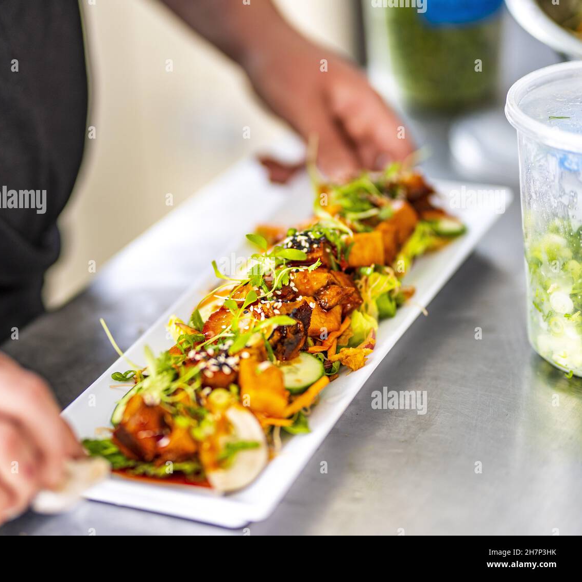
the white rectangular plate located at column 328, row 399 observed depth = 686 millimetres
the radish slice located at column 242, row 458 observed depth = 628 millimetres
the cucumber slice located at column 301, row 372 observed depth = 687 millimetres
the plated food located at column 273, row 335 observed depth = 692 millimetres
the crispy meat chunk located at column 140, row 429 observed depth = 634 millimetres
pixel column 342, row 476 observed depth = 668 millimetres
